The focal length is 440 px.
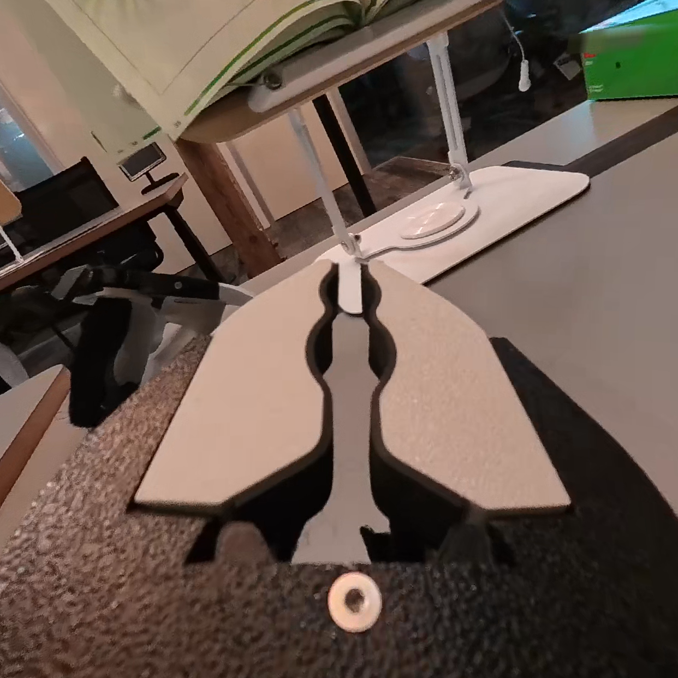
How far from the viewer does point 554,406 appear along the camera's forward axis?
3.15 inches

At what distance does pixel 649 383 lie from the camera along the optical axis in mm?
178

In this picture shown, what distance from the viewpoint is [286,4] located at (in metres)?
0.218

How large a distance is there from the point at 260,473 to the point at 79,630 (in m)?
0.027

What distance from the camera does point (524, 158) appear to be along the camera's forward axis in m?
0.441

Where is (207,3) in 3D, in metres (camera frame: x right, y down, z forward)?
(-0.070, -0.180, 0.219)

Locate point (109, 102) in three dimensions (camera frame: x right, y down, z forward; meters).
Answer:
(-0.141, -0.147, 0.261)

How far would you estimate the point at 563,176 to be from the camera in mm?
357

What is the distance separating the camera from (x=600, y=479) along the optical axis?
0.069 meters

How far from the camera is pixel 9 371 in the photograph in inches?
79.12

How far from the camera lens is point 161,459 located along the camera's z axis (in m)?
0.072

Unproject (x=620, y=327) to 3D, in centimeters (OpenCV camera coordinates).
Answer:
(13.5, -0.7, 20.7)

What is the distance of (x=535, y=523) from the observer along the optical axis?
2.51 inches

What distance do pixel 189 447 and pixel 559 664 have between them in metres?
0.056
